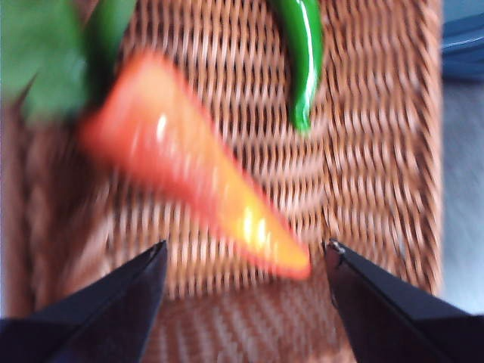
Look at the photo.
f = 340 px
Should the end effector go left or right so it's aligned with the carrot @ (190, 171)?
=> left
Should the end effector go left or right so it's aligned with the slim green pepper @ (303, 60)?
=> right
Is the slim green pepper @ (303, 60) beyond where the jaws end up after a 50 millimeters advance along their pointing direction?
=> yes
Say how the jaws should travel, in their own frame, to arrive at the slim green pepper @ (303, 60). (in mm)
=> 31 to the right, then 68 up, then 90 forward
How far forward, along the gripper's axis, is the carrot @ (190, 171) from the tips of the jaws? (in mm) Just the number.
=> 10
